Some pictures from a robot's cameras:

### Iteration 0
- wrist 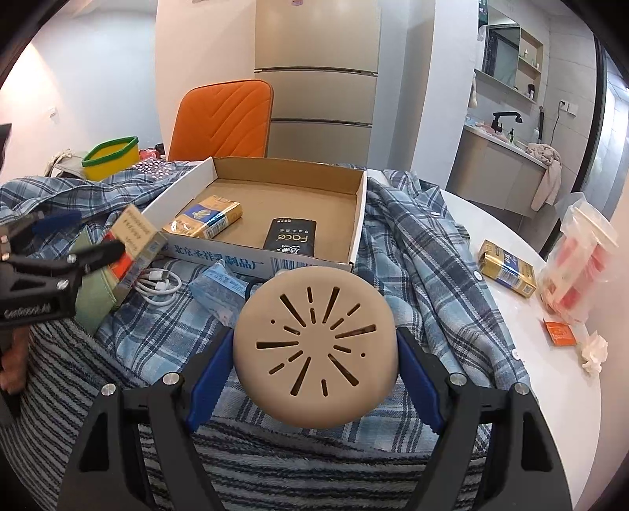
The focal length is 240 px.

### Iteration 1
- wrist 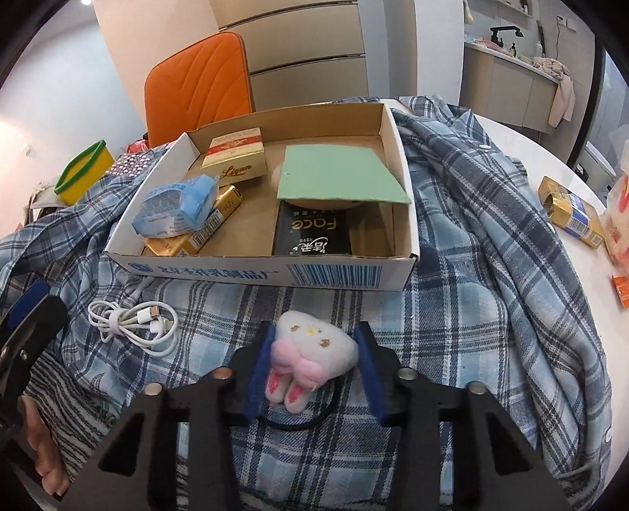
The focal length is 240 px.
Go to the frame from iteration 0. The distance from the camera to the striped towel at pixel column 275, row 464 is 8.0 centimeters.
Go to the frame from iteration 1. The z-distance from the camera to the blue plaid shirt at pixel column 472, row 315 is 11.7 centimeters.
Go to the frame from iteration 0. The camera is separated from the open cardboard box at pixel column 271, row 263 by 19.7 centimeters.
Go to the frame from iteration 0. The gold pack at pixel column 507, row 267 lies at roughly 21.8 centimeters from the camera.
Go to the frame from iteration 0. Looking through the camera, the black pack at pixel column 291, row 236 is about 22.8 centimeters away.
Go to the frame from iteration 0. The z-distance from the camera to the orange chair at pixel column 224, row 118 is 47.5 centimeters.
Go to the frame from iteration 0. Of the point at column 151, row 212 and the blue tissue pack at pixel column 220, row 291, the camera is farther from the point at column 151, row 212.
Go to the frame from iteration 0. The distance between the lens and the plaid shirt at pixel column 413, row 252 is 23.3 centimeters.
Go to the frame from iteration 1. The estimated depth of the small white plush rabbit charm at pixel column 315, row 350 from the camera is 10.4 centimeters.
